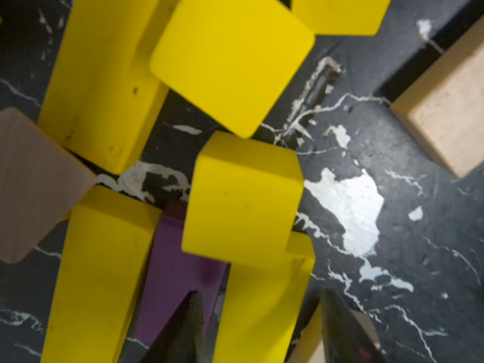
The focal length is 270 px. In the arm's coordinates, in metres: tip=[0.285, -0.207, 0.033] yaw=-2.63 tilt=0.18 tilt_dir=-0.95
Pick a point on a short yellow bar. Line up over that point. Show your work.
Short yellow bar: pixel (263, 318)
Going straight down, the gripper lands at: (265, 290)
Offset right in the picture ~ -0.001 m
Offset up in the picture ~ -0.013 m
Picture right, in the arm's axes = (cos(yaw), sin(yaw)) = (cos(-2.63), sin(-2.63)) = (-0.872, -0.490)
Picture up, in the arm's axes = (-sin(yaw), cos(yaw)) = (0.490, -0.872)
Move = offset right * picture right + offset up * picture up = -0.001 * (-0.872, -0.490) + (-0.013) * (0.490, -0.872) = (-0.005, 0.012) m
Goal = tip + move = (0.285, -0.207) + (-0.005, 0.012) = (0.280, -0.195) m
Distance to move = sqrt((-0.005)**2 + 0.012**2) = 0.013 m
Lined up before the move (within 0.02 m)? 0.013 < 0.02, so yes
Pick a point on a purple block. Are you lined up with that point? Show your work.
Purple block: pixel (176, 272)
Going straight down, the gripper lands at: (265, 290)
Offset right in the picture ~ -0.034 m
Offset up in the picture ~ 0.007 m
Picture right, in the arm's axes = (cos(yaw), sin(yaw)) = (cos(-2.63), sin(-2.63)) = (-0.872, -0.490)
Picture up, in the arm's axes = (-sin(yaw), cos(yaw)) = (0.490, -0.872)
Move = offset right * picture right + offset up * picture up = -0.034 * (-0.872, -0.490) + 0.007 * (0.490, -0.872) = (0.033, 0.011) m
Goal = tip + move = (0.285, -0.207) + (0.033, 0.011) = (0.318, -0.196) m
Distance to move = sqrt(0.033**2 + 0.011**2) = 0.035 m
Lined up (within 0.02 m)? 0.035 >= 0.02, so no
